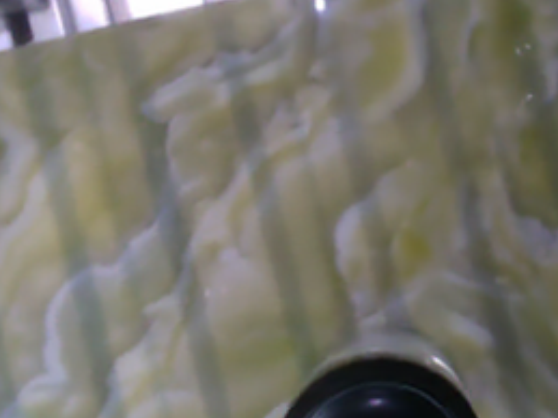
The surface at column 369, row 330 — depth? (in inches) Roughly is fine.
16 inches

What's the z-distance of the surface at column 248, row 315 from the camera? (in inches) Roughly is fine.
16 inches

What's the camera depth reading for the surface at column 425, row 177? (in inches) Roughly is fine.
16 inches

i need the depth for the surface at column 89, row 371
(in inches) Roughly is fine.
16 inches

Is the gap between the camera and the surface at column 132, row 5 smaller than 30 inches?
Yes

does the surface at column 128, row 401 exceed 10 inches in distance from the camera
Yes

